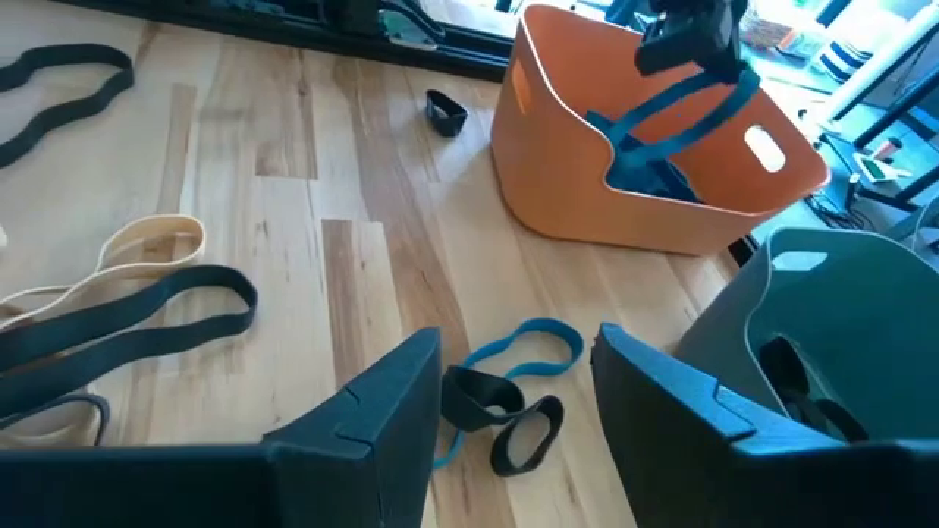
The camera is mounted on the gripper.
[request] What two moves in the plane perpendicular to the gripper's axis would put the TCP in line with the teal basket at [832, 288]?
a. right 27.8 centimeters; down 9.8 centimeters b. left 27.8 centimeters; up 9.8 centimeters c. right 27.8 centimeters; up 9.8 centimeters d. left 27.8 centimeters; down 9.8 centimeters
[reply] a.
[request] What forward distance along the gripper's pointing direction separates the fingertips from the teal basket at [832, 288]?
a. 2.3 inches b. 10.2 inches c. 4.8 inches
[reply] b.
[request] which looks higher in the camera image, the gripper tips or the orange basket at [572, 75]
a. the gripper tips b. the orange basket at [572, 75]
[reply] b.
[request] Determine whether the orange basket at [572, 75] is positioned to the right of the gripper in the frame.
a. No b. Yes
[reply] b.
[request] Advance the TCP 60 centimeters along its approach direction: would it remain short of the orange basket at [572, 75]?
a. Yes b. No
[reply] b.
